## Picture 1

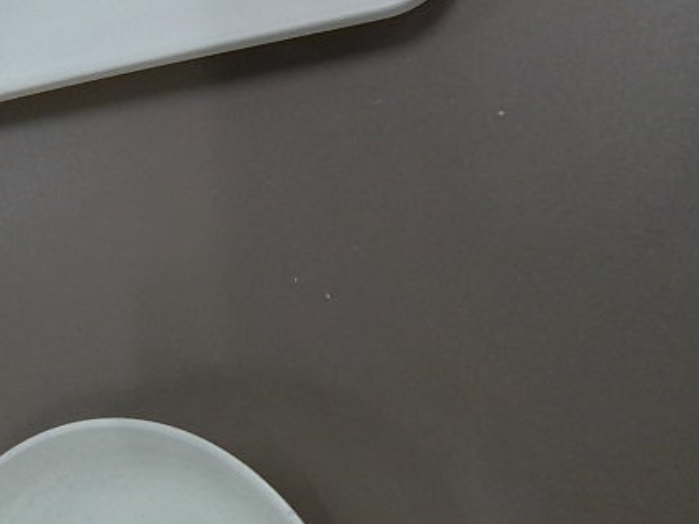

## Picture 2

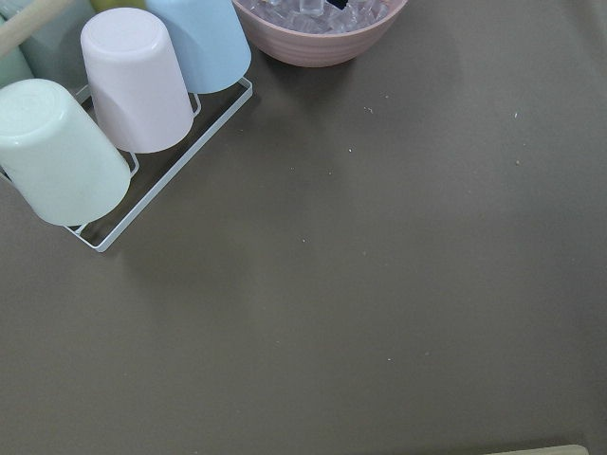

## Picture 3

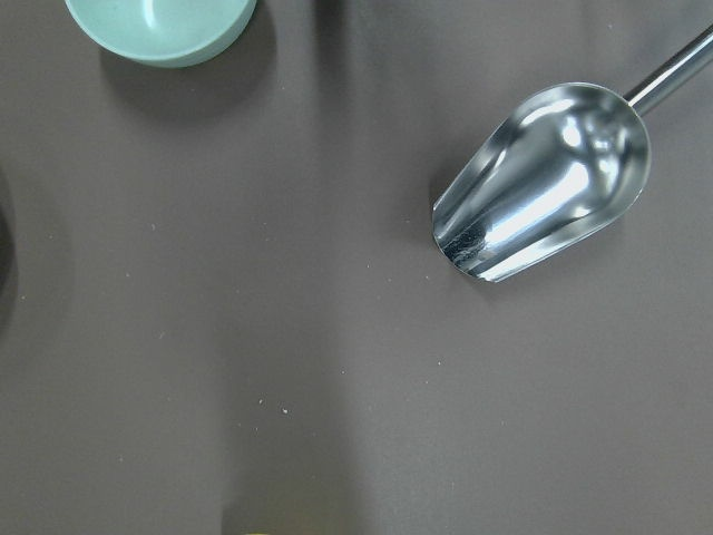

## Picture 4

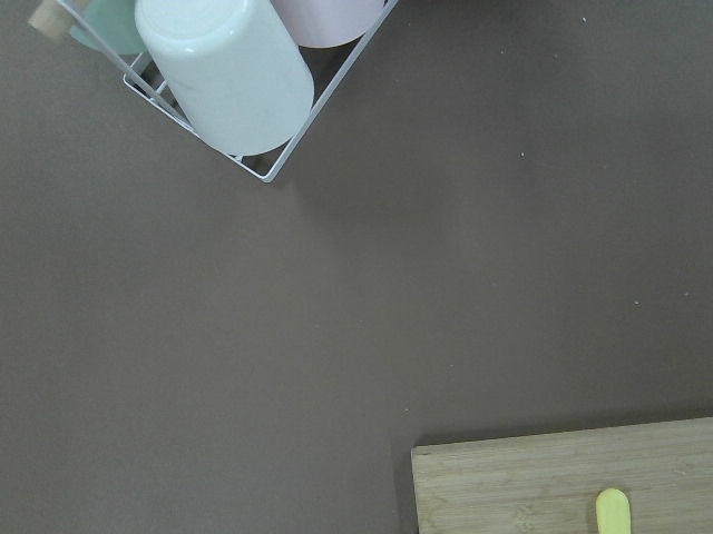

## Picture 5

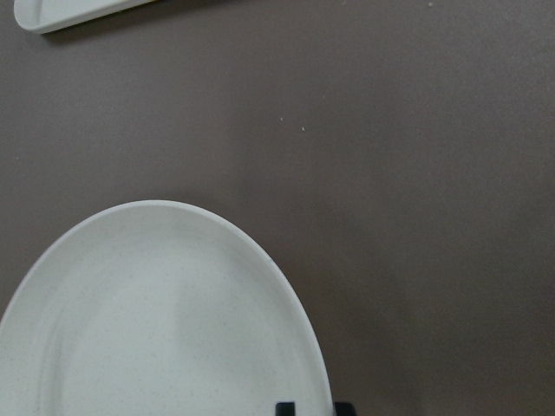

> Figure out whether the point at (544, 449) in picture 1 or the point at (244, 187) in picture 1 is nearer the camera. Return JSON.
{"answer": "point at (544, 449) in picture 1"}
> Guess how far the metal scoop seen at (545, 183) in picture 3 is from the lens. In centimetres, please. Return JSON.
{"answer_cm": 35.0}
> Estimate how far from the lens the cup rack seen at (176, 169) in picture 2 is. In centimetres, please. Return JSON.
{"answer_cm": 43.4}
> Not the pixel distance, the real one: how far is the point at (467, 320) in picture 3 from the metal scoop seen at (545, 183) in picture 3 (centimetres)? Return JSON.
{"answer_cm": 11.0}
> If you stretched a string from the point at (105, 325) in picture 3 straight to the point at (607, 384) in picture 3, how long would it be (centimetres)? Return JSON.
{"answer_cm": 37.3}
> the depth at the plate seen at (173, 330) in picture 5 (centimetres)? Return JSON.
{"answer_cm": 21.5}
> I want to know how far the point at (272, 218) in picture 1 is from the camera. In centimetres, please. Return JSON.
{"answer_cm": 29.1}
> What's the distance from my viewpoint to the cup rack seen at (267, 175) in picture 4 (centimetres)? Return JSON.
{"answer_cm": 37.7}
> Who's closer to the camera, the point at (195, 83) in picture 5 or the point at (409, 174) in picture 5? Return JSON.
{"answer": "point at (409, 174) in picture 5"}
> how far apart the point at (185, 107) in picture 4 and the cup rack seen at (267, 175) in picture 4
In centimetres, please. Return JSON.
{"answer_cm": 11.2}
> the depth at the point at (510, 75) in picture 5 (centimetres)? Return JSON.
{"answer_cm": 18.1}
